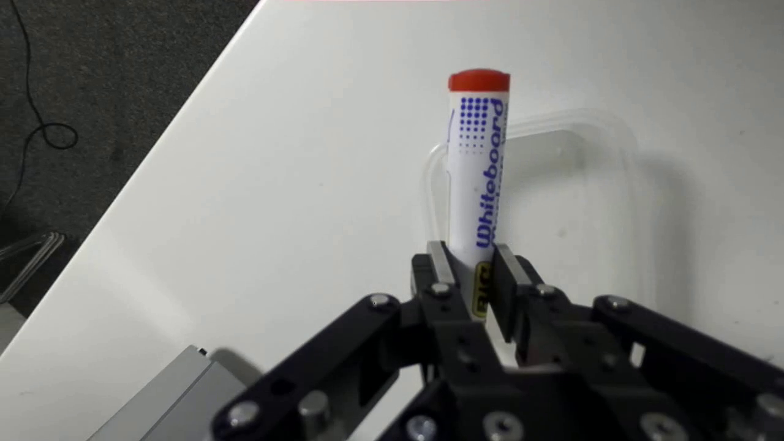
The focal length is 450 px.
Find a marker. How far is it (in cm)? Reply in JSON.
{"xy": [478, 84], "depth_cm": 14.3}
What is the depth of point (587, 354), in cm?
9.7
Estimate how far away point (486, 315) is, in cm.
16.7
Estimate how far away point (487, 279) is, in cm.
16.3
